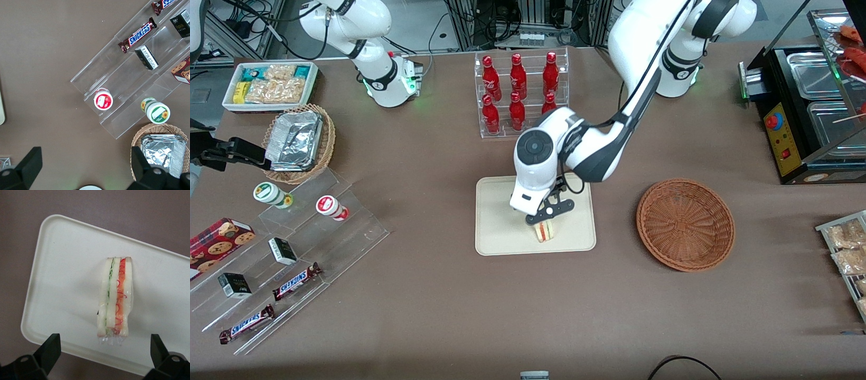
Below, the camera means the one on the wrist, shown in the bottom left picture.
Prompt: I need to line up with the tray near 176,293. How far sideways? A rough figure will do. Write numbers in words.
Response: right by thirteen centimetres

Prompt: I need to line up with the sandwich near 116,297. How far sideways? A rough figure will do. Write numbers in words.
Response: right by one centimetre

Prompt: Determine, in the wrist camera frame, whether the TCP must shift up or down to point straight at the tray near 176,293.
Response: up

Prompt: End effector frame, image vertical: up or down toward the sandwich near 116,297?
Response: up

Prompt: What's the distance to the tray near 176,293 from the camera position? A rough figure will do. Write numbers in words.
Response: thirty centimetres

